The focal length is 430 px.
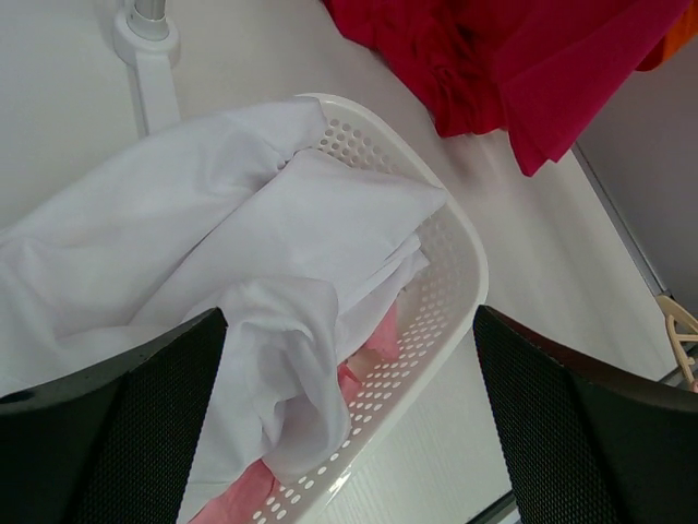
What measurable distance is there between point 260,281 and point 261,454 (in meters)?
0.11

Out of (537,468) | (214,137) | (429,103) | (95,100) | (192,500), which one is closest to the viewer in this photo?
(537,468)

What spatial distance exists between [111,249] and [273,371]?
0.12m

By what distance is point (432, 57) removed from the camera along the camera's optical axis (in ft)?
1.76

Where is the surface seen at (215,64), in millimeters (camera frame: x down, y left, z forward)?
(-207, 142, 438)

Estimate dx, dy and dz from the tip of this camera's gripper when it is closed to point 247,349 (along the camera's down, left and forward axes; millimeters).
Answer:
(27, 54, 75)

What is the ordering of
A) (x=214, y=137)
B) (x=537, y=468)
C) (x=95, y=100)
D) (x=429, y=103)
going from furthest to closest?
(x=429, y=103) > (x=95, y=100) > (x=214, y=137) > (x=537, y=468)

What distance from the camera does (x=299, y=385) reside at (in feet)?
0.80

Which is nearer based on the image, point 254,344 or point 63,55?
point 254,344

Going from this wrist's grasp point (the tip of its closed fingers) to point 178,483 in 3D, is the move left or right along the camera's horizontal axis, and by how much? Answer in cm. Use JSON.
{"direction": "left", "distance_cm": 4.4}

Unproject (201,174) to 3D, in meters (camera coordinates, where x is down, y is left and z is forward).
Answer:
(-0.062, 0.103, 0.288)

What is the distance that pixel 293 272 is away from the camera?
0.30m

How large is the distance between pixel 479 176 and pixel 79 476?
1.758 ft

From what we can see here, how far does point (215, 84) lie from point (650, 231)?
2.231ft

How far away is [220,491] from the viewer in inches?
9.05

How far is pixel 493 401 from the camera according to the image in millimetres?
131

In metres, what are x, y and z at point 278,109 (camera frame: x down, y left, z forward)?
(-0.110, 0.053, 0.301)

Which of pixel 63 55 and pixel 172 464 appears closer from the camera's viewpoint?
pixel 172 464

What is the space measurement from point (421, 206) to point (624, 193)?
0.52 meters

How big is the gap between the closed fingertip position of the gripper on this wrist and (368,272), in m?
0.19

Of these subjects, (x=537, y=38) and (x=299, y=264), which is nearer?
(x=299, y=264)

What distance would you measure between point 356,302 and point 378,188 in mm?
95

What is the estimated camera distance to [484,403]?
418mm

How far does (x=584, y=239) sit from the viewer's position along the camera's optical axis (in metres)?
0.58

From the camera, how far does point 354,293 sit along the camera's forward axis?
0.33 metres

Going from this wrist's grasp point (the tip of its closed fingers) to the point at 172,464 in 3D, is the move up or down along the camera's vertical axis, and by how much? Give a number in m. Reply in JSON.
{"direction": "down", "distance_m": 0.033}

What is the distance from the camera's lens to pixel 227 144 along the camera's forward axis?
0.29 meters
